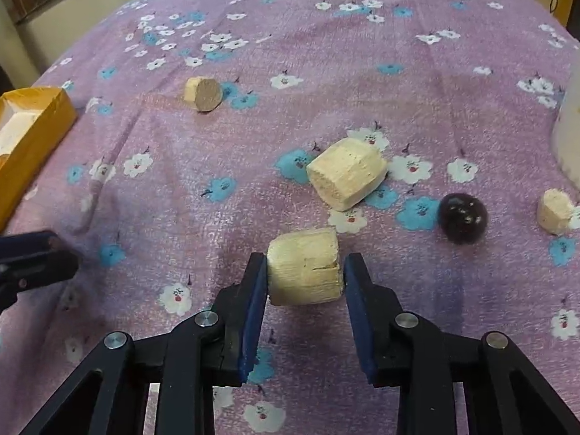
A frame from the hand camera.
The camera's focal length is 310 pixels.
Q: Width of the pale chunk please.
A: 1.0 inches
